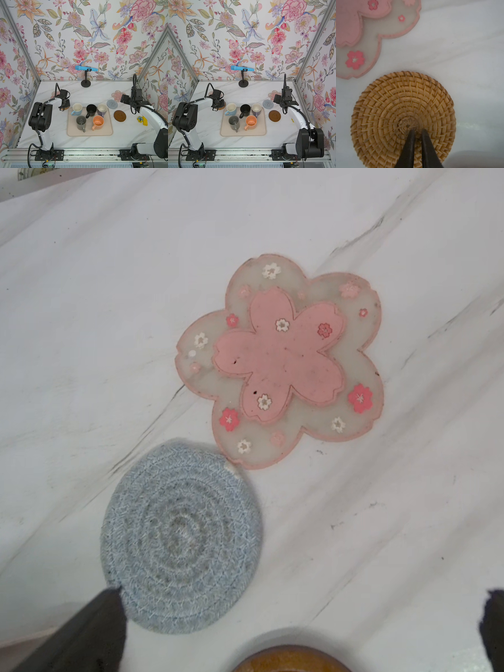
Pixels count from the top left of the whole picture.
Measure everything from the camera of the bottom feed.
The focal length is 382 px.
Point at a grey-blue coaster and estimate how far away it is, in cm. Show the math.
Pixel: (179, 536)
Opposite edges: (120, 481), (238, 599)
Size in the image = √((238 - 120)² + (599 - 481)²) = 167 px
Physical size ≈ 10.9 cm
Distance from the camera = focal length · physical size / size in the image = 382 · 10.9 / 167 = 24.9 cm
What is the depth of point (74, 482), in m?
0.267
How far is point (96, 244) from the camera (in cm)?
32.9
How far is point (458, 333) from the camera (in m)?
0.265
